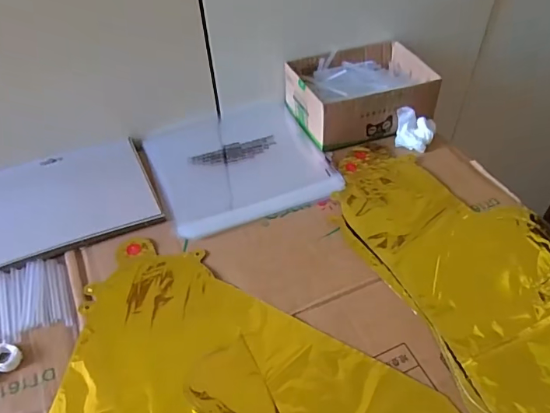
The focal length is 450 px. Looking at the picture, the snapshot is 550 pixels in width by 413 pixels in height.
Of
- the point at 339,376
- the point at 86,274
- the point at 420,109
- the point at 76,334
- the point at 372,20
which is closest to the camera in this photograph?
the point at 339,376

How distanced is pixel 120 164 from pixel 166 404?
1.242ft

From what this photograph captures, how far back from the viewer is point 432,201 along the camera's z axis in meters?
0.553

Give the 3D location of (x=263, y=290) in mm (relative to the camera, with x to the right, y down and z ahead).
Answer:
(-11, 89, 467)

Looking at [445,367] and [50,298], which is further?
[50,298]

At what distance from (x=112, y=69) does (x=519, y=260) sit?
56.2 centimetres

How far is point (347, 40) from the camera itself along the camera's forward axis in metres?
0.776

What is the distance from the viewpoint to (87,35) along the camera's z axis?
2.038 feet

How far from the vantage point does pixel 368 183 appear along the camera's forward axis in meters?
0.578

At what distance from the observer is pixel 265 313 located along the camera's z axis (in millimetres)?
444

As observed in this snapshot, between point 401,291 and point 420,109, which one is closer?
point 401,291

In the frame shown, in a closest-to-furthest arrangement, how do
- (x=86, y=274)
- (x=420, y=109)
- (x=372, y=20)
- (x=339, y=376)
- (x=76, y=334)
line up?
(x=339, y=376) → (x=76, y=334) → (x=86, y=274) → (x=420, y=109) → (x=372, y=20)

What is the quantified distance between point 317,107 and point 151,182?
230mm

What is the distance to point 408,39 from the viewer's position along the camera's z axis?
0.763m

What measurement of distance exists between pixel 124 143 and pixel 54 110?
0.292ft

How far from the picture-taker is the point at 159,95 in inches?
27.02

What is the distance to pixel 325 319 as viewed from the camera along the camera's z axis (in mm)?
438

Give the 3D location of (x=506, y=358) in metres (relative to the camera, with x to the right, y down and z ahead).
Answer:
(0.224, 0.147, 0.401)

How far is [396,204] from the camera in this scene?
55.1cm

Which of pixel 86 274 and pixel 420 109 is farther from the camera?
pixel 420 109

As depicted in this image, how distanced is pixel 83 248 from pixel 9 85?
215mm

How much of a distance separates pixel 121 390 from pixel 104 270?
0.146 metres

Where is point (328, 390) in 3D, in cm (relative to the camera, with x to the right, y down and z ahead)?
(4.8, 16.5, 38.2)
